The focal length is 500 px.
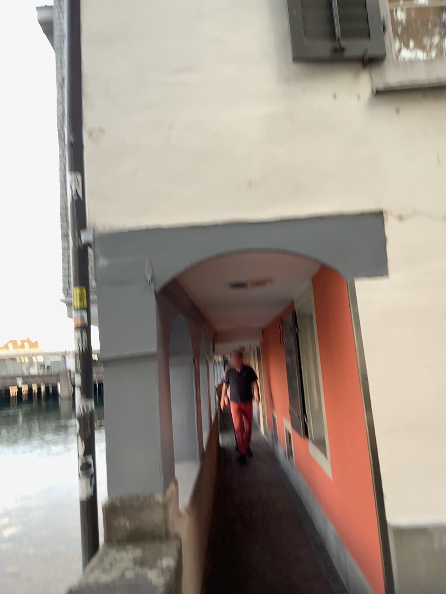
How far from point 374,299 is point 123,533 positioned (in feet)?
5.88

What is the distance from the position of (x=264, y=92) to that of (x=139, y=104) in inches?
28.9

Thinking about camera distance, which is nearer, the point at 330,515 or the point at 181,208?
the point at 181,208

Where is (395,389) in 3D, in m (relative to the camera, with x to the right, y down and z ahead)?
(0.91, 0.50, 2.64)

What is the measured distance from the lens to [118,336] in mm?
2742

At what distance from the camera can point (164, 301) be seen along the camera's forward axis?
3162 millimetres

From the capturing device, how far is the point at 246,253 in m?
2.83

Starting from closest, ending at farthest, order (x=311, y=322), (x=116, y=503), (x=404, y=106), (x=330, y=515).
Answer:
(x=116, y=503) → (x=404, y=106) → (x=330, y=515) → (x=311, y=322)

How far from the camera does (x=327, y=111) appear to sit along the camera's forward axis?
2.85m

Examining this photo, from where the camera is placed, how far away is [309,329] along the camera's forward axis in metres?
4.75

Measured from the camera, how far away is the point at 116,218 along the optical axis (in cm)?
282

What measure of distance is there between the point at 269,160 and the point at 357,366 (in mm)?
1279

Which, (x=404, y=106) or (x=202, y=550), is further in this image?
(x=202, y=550)

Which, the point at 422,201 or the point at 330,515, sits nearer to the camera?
the point at 422,201

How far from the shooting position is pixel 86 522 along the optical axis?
2.68 meters

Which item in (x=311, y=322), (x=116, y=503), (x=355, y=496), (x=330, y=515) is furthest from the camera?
(x=311, y=322)

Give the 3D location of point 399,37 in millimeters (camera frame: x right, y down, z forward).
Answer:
(1135, -1670, 3205)

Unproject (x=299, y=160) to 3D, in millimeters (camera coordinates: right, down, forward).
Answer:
(432, -772, 2830)

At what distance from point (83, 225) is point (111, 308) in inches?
20.2

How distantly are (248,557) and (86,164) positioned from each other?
3.21 metres

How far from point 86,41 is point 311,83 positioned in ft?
4.47

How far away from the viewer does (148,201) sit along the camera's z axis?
2.83 m

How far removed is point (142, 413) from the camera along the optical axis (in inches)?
106
